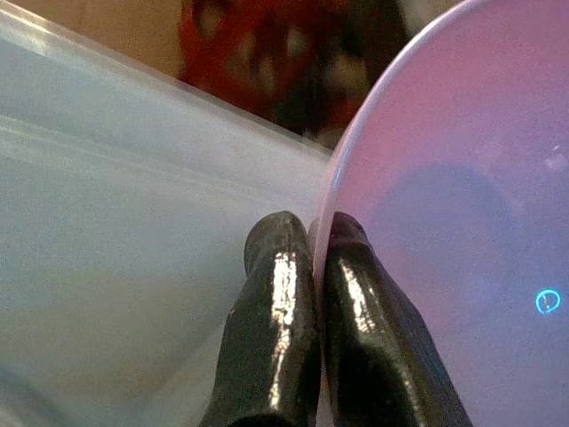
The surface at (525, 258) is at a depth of 0.139 meters.
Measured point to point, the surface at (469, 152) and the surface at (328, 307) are 0.087 meters apart.
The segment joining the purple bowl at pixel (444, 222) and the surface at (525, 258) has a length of 0.040 meters.
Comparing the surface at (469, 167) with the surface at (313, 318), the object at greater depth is the surface at (469, 167).
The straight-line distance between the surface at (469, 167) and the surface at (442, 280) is 0.042 meters.
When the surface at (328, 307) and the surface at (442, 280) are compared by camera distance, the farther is the surface at (442, 280).
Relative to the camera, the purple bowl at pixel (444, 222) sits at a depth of 0.129 meters.
